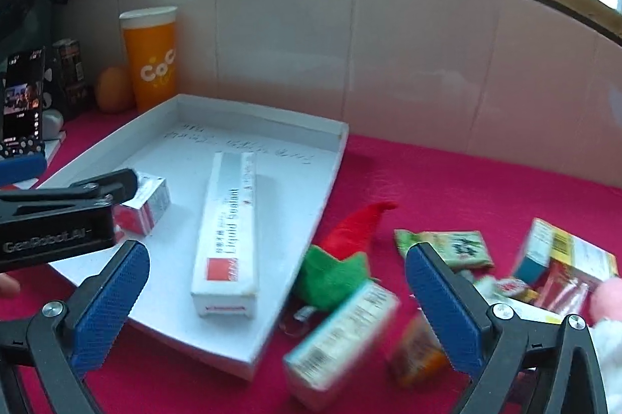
Is the breadth of the small box located at <225, 272> smaller than 8 centimetres? Yes or no?
Answer:
Yes.
If you stretched a string from the orange cup located at <147, 29> straight to the small box located at <225, 272>, how long would it be? Give it in centimetres.
Answer:
Roughly 32.8 centimetres in a straight line.
